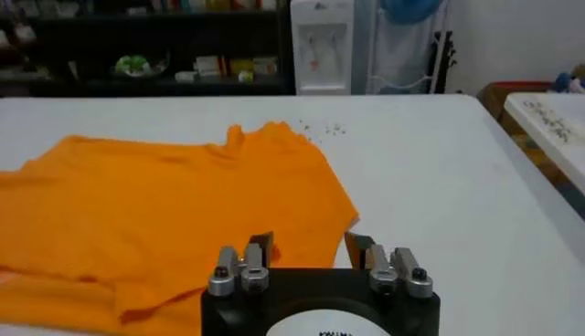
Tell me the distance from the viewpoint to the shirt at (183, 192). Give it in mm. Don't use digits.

Four hundred fifty-two millimetres.

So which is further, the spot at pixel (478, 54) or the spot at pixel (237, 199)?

The spot at pixel (478, 54).

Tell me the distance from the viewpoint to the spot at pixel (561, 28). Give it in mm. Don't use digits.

One thousand six hundred one millimetres.

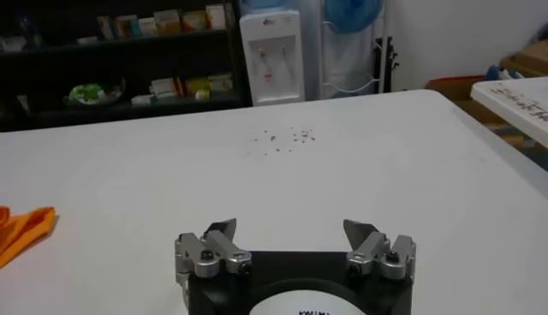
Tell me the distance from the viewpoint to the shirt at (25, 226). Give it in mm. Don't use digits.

Three hundred forty-three millimetres.

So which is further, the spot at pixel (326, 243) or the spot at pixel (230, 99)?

The spot at pixel (230, 99).

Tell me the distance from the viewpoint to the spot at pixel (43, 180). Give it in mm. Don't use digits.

Four hundred fifty-seven millimetres.

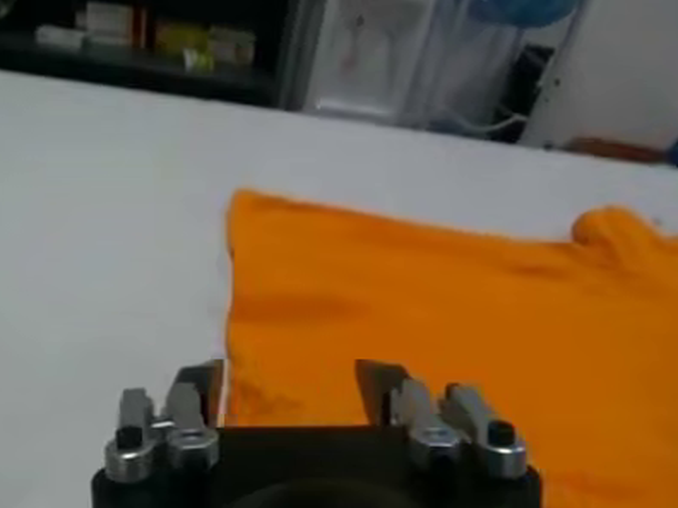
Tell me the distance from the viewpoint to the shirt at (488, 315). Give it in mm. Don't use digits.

Four hundred thirty-eight millimetres.

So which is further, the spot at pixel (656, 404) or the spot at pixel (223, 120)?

The spot at pixel (223, 120).

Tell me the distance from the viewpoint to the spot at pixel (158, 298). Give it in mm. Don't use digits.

Three hundred sixty-six millimetres.

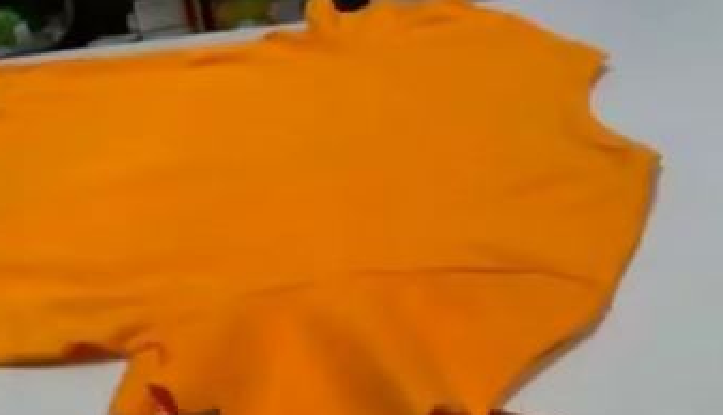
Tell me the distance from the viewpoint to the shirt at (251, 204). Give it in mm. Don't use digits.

Three hundred eighty-two millimetres.

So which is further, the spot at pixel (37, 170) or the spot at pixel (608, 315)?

The spot at pixel (37, 170).

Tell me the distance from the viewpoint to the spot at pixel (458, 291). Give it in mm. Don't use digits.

Two hundred eighty-seven millimetres.

